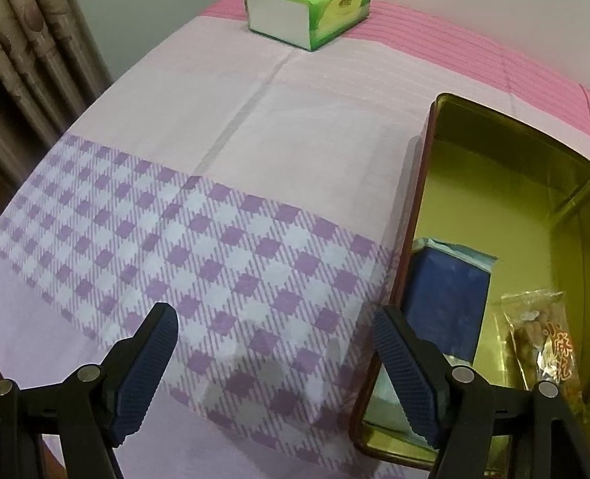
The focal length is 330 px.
Prompt: what's the real distance the point at (390,168) to the point at (189,269)
Response: 15.7 centimetres.

Prompt: how far between the point at (128,413) and the point at (339,223)
Response: 16.7 centimetres.

Prompt: Measure the straight-line distance from the point at (396,5) to the point at (166,161).
Response: 40.9 centimetres.

